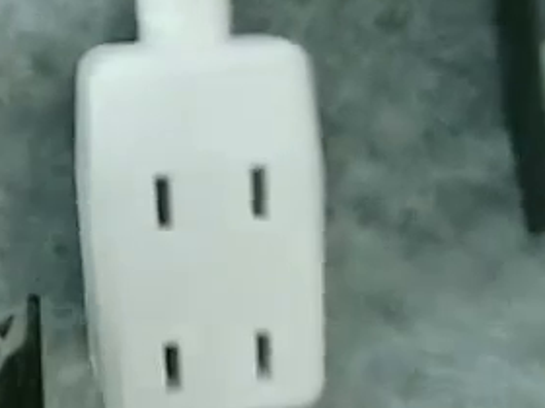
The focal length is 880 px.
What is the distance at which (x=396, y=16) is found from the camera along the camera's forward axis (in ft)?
0.416

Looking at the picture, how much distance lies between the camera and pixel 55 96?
11.7cm

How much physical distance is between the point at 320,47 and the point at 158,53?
0.097ft

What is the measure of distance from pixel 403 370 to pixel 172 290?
0.165 feet

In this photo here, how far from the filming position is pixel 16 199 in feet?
0.394

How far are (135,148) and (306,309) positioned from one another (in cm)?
3.1

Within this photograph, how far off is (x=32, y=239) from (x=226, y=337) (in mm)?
32

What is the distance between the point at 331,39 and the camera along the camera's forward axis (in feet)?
0.411

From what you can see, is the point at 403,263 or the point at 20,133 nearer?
the point at 20,133

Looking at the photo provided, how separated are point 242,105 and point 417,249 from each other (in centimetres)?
4.6

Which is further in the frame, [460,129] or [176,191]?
[460,129]

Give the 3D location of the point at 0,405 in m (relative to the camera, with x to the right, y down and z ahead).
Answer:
(-0.031, 0.023, 0.098)

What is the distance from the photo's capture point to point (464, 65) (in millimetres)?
132

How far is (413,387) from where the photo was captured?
5.76 inches

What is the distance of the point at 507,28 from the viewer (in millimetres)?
128

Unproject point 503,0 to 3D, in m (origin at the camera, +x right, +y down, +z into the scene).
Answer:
(0.031, -0.028, 0.126)

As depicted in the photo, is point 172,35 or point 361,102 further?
point 361,102

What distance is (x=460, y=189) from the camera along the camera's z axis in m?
0.138

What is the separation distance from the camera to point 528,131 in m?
0.132

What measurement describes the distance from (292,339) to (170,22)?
44mm

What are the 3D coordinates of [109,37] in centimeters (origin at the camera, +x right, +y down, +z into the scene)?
(-2.2, -2.3, 11.7)
